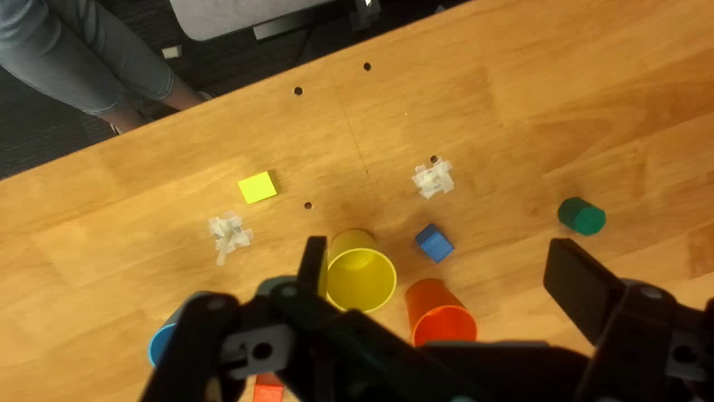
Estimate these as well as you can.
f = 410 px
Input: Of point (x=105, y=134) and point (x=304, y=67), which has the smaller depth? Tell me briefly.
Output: Point (x=304, y=67) is nearer the lens.
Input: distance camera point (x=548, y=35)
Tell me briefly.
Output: Approximately 45.3 cm.
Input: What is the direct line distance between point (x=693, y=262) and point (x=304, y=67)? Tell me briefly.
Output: Around 57.8 cm, point to point.
